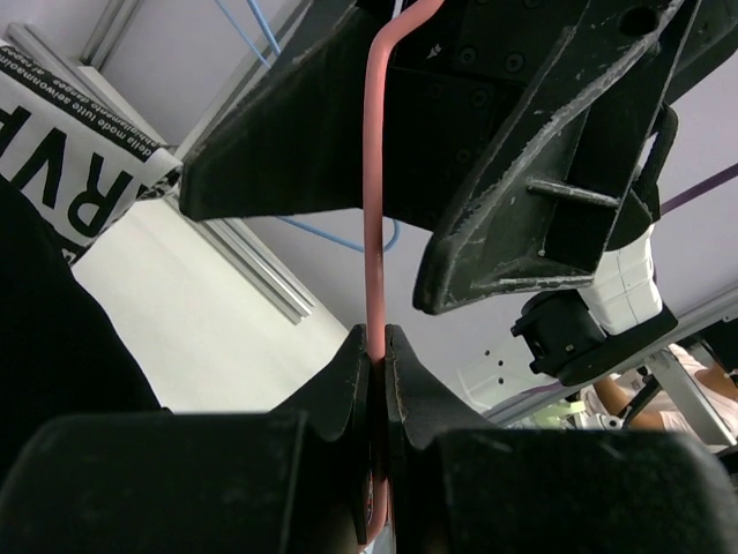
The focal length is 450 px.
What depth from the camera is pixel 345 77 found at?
13.3cm

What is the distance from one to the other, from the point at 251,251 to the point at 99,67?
17.93 inches

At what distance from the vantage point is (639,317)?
41.3 cm

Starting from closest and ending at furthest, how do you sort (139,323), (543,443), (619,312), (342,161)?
(543,443)
(342,161)
(619,312)
(139,323)

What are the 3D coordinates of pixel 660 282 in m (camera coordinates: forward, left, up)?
(0.752, -0.494, -0.009)

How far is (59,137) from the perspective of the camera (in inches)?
10.78

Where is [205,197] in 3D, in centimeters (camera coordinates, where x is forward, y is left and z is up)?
(10.4, 3.8, 1.8)

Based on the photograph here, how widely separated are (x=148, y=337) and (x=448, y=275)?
1.872 feet

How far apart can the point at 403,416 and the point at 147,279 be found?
61.5 centimetres

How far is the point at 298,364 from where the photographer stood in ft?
2.387

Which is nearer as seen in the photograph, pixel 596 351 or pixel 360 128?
pixel 360 128

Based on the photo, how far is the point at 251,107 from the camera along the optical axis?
0.355ft

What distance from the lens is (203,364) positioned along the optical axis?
59.5cm

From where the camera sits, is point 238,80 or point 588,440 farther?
point 238,80

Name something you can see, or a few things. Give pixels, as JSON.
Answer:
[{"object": "hanger", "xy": [374, 219]}]

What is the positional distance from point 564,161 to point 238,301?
2.127ft

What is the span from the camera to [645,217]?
0.252 metres

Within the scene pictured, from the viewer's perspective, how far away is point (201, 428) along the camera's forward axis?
3.4 cm
